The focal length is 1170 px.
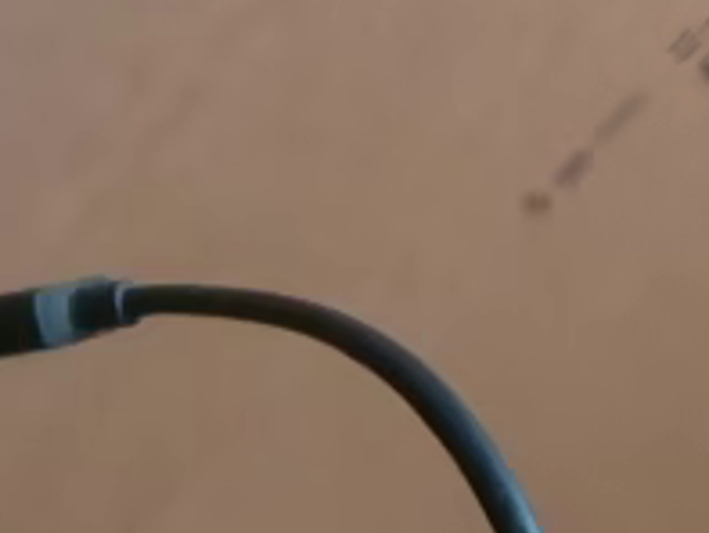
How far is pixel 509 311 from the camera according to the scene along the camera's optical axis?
591mm

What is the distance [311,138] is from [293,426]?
176 mm

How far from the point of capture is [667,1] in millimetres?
490

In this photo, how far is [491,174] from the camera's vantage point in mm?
527

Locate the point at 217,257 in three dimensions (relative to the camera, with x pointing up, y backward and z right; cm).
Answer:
(0.3, -51.4, -5.4)

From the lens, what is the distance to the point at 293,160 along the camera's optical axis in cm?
49.0

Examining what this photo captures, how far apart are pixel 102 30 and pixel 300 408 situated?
23.0cm

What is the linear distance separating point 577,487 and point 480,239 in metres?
0.237

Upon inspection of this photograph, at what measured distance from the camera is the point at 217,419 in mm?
582

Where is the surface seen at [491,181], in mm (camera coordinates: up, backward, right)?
(38, -530, 63)

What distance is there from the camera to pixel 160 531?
24.56 inches

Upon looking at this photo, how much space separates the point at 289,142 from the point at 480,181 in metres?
0.093

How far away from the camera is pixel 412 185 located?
51.9 cm

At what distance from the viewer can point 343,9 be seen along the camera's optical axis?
0.450 meters

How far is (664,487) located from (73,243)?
1.419 ft

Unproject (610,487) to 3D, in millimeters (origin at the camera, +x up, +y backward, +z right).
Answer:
(-141, -727, 163)

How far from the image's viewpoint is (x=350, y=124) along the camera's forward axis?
48.7 centimetres

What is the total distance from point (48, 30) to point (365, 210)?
0.499 feet
